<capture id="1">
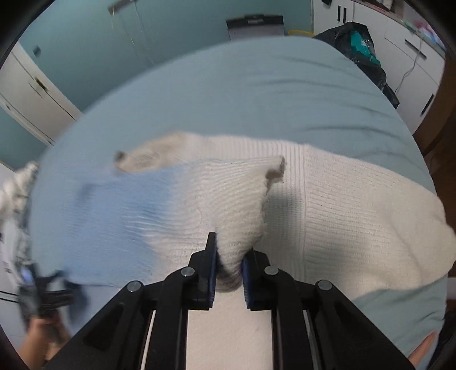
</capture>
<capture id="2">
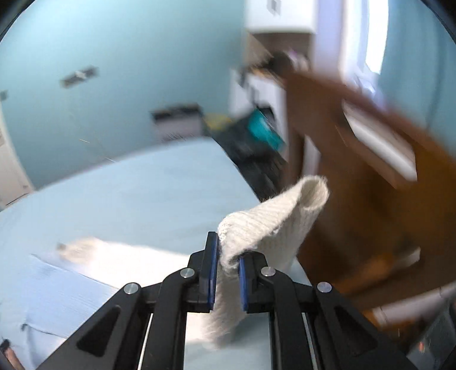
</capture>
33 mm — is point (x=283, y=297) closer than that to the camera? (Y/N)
N
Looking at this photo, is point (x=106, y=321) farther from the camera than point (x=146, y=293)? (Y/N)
N
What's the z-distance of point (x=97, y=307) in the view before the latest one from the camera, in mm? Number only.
252
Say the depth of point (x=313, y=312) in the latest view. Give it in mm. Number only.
63
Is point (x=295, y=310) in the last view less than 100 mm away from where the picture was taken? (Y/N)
Y
